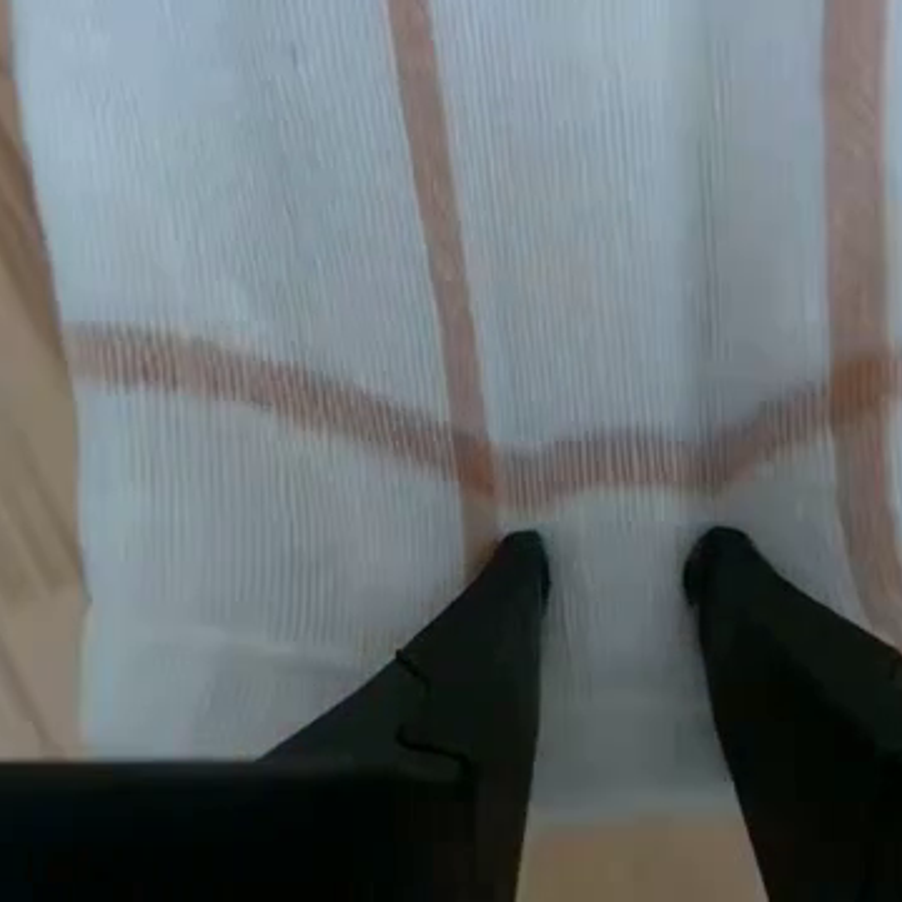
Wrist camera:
Compute the x-y correction (tool frame, no approach) needed to point the gripper at the cloth at column 507, row 251.
A) left: 16 mm, down: 44 mm
B) left: 16 mm, up: 44 mm
Answer:
B)
20 mm forward along the gripper axis — would that still leave it short of the cloth at column 507, row 251?
A) Yes
B) No
Answer:
B)
